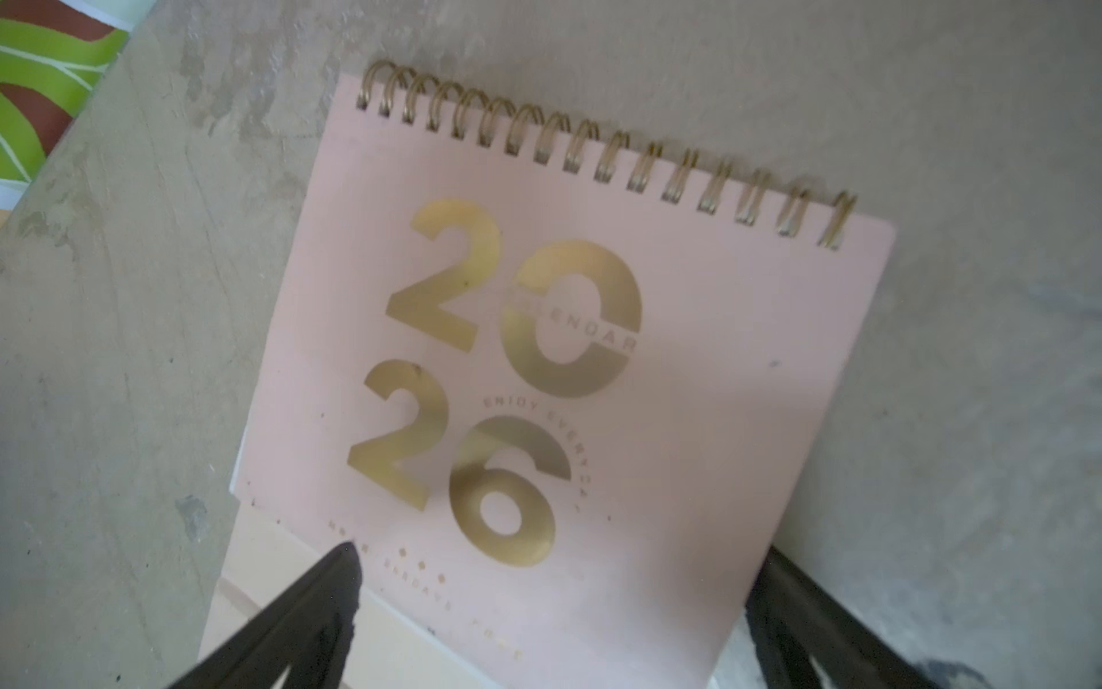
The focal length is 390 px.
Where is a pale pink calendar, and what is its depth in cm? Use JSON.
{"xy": [568, 321], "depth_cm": 10.1}
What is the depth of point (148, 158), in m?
0.17
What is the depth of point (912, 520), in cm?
8.8
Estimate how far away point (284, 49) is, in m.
0.14
